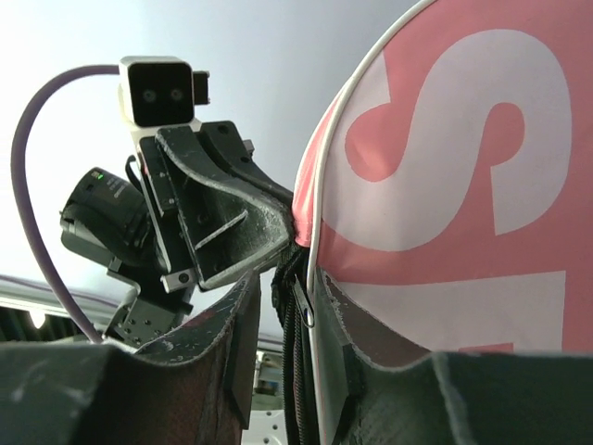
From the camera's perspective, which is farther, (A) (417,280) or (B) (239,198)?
(B) (239,198)

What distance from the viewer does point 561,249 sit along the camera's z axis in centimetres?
13.7

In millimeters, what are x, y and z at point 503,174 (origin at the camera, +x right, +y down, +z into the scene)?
(76, -19, 131)

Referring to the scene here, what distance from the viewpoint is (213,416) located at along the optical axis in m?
0.060

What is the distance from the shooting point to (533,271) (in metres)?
0.139

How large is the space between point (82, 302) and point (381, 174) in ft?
2.853

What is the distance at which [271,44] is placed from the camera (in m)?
0.455

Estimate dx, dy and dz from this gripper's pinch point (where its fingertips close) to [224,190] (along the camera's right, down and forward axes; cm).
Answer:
(-3.2, -3.7, 3.0)

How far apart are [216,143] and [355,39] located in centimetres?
31.2

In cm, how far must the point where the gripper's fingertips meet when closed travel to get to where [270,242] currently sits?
1.8

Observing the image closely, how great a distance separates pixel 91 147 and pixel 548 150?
60.9 centimetres

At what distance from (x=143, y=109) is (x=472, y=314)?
0.223 meters

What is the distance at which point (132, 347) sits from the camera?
332mm

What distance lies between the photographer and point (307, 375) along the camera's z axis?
14.1 cm

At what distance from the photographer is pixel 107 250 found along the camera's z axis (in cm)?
29.2

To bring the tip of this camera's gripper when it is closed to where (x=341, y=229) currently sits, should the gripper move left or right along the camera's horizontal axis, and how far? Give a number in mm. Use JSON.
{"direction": "right", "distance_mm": 21}

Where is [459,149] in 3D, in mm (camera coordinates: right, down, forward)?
(59, -28, 131)

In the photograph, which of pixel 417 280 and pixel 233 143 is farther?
pixel 233 143

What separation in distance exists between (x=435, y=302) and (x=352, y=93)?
0.086 metres

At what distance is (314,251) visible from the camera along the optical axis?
5.43 inches

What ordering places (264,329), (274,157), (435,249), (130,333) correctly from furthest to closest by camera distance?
(264,329), (274,157), (130,333), (435,249)

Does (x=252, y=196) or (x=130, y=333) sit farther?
(x=130, y=333)

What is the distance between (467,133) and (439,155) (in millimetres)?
12

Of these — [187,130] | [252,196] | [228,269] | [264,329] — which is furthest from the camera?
[264,329]

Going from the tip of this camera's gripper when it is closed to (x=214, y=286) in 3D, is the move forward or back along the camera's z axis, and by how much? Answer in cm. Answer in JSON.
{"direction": "forward", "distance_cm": 4.8}

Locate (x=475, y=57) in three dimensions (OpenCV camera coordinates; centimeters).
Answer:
(6.4, -6.0, 12.8)

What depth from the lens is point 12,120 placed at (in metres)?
0.545
